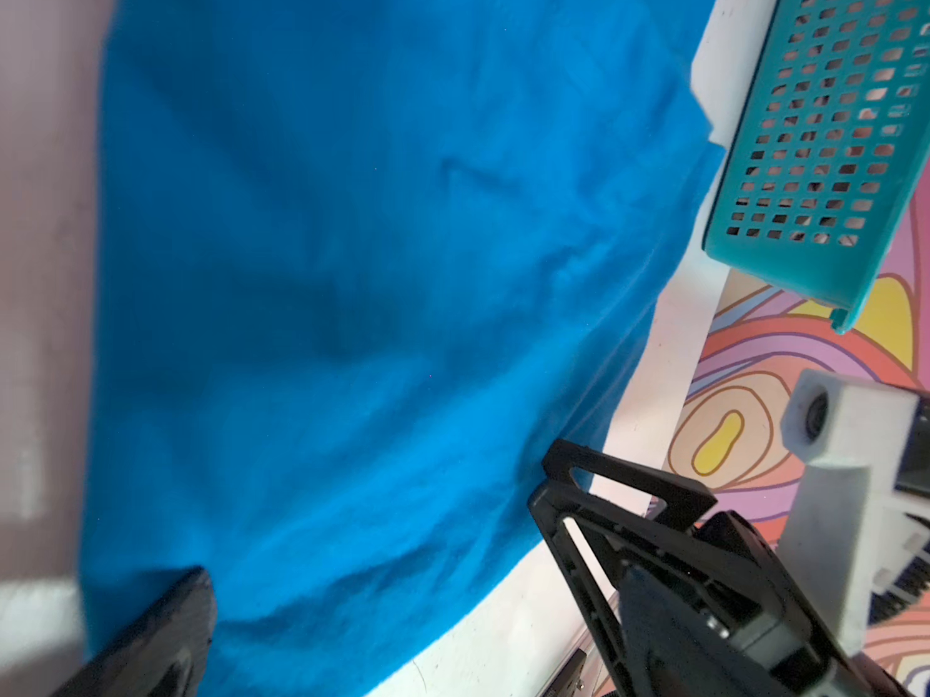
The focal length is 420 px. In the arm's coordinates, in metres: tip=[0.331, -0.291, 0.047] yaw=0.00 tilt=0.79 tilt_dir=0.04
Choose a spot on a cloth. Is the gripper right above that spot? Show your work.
Cloth: pixel (405, 182)
Where the gripper would land: (331, 524)
Error right in the image ≈ 0.024 m
Error up in the image ≈ 0.080 m
Image right, in the arm's axes = (cos(yaw), sin(yaw)) = (cos(0.00), sin(0.00)) = (1.000, 0.000)
Image up, in the arm's axes = (-sin(yaw), cos(yaw)) = (0.000, 1.000)
Move = error right × image right + error up × image up = 0.024 × (1.000, 0.000) + 0.080 × (0.000, 1.000) = (0.024, 0.080) m
Target = tip + move = (0.331, -0.291) + (0.024, 0.080) = (0.355, -0.211) m
Length of the move = √(0.024² + 0.080²) = 0.084 m
Lined up (within 0.02 m)? 0.084 ≥ 0.02, so no
